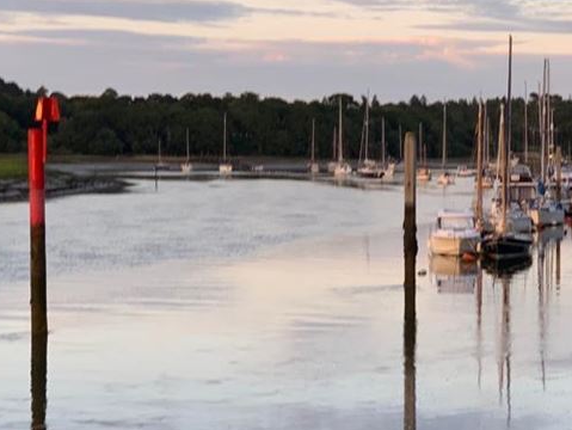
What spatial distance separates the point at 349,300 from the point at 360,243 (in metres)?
26.1

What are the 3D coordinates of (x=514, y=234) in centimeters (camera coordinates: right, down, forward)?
(929, 80, 6180)

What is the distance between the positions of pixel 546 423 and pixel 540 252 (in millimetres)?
39818

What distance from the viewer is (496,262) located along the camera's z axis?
5661 centimetres

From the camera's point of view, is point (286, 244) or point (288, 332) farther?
point (286, 244)

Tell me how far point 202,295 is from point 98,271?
9.25 m

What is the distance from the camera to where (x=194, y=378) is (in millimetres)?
28098

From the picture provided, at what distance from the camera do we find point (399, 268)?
54.2 m

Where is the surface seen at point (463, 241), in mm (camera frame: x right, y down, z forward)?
(6638, 1002, 56709)

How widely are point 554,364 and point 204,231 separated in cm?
4974

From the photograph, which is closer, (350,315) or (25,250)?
(350,315)

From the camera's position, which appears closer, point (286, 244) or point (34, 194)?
point (34, 194)

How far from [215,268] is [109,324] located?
57.5ft

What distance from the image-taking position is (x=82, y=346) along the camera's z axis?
32.5 m

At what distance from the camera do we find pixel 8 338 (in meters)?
34.0

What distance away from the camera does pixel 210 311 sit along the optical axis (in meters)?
39.5

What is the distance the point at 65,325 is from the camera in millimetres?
36309

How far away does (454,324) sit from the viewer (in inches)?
1456

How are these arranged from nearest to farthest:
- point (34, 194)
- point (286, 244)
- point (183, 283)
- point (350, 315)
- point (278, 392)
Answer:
point (278, 392) → point (34, 194) → point (350, 315) → point (183, 283) → point (286, 244)

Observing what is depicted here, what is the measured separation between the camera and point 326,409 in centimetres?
2474

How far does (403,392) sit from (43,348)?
27.5 ft

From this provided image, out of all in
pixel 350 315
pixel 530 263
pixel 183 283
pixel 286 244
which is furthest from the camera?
pixel 286 244

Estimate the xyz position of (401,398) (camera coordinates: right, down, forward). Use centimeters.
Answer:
(197, 312, 2585)
